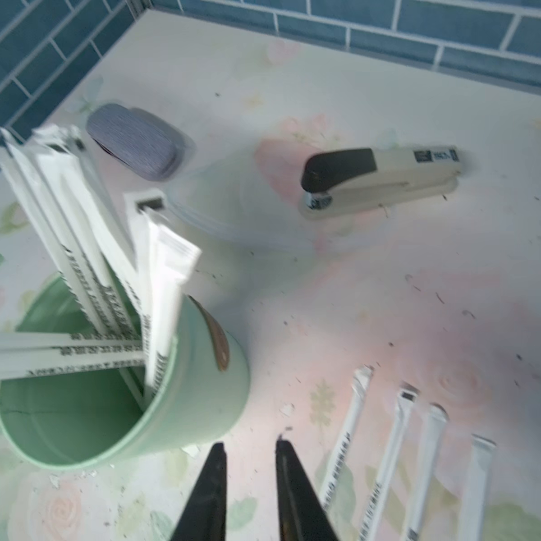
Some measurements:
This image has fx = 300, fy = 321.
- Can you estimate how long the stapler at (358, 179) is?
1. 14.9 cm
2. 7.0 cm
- 1
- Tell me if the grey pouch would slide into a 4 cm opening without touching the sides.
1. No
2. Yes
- 1
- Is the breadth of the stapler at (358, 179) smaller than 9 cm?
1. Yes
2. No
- 1
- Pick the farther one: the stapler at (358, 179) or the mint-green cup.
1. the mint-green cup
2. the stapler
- 2
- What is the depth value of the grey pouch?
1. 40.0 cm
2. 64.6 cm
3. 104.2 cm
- 1
